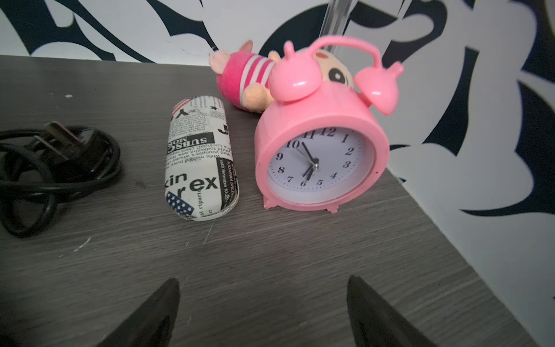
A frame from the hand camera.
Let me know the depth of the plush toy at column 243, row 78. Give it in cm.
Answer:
Roughly 23.5 cm
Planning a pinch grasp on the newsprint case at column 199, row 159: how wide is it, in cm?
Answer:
Roughly 5.7 cm
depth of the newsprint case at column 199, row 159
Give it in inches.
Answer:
Roughly 6.5 in
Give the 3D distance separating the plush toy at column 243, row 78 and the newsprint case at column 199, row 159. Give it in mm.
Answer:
Roughly 123 mm
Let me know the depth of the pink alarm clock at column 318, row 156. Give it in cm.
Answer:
Roughly 15.5 cm
